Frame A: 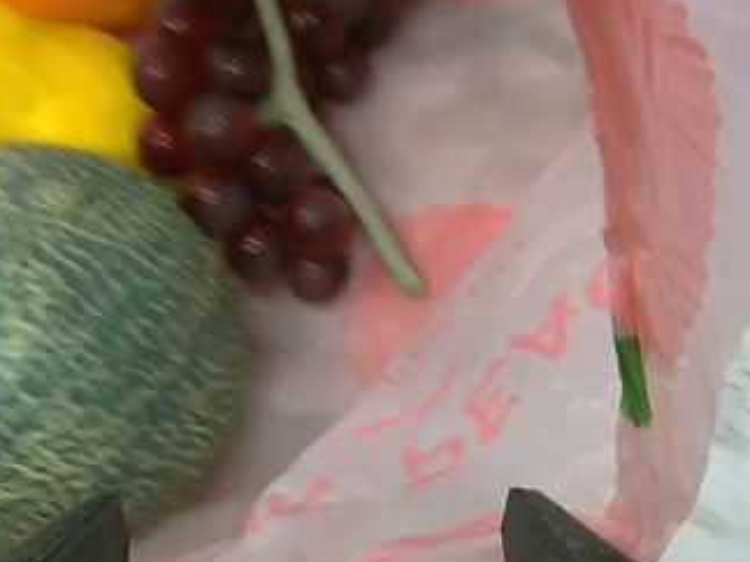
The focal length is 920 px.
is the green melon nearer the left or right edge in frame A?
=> Left.
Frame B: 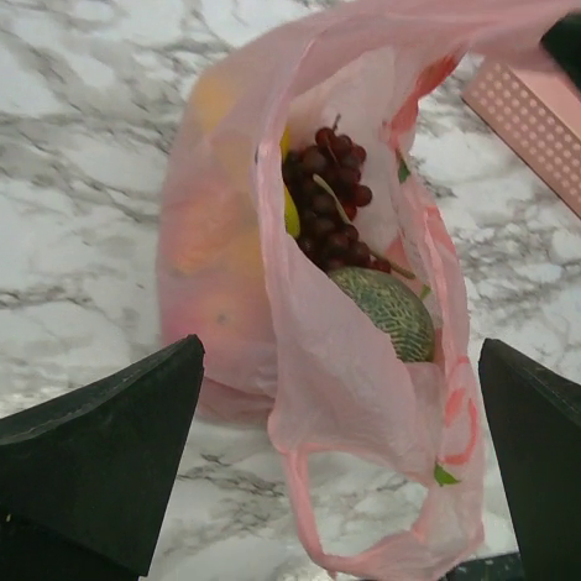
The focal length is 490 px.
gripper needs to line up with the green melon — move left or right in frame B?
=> Right.
